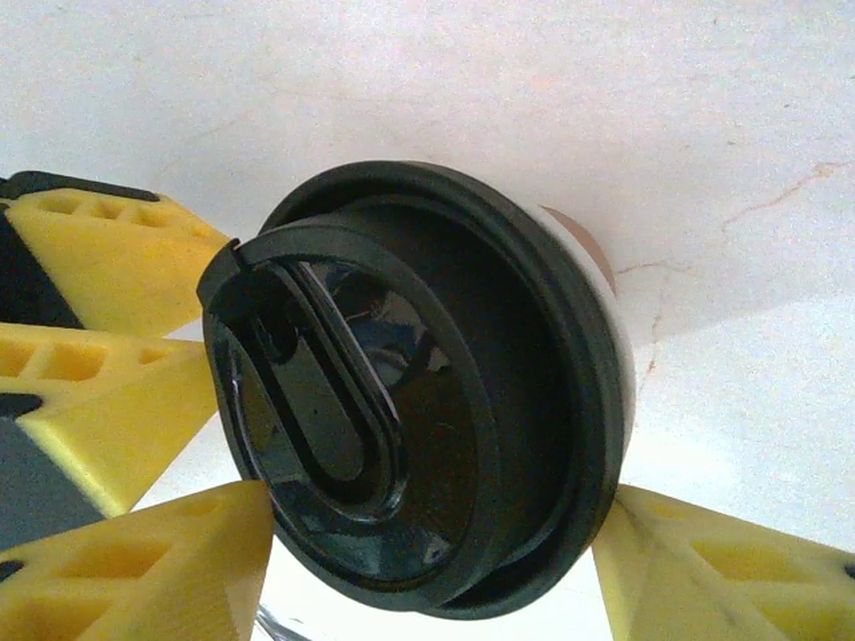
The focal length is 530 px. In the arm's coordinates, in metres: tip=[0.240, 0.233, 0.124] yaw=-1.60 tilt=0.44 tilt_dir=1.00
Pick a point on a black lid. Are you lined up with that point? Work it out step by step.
Black lid: pixel (428, 387)
Spot straight below the gripper: (432, 508)
Offset right in the picture ≈ 0.001 m
Offset up in the picture ≈ 0.024 m
Picture right, in the arm's axes = (cos(yaw), sin(yaw)) = (cos(-1.60), sin(-1.60)) = (-0.029, -1.000)
Picture up, in the arm's axes = (-sin(yaw), cos(yaw)) = (1.000, -0.029)
Move = offset right × picture right + offset up × picture up = 0.001 × (-0.029, -1.000) + 0.024 × (1.000, -0.029) = (0.024, -0.002) m
Target = tip + move = (0.240, 0.233) + (0.024, -0.002) = (0.264, 0.231) m
Distance to move = √(0.024² + (-0.002)²) = 0.024 m
Lined up (within 0.02 m)? 0.024 ≥ 0.02, so no
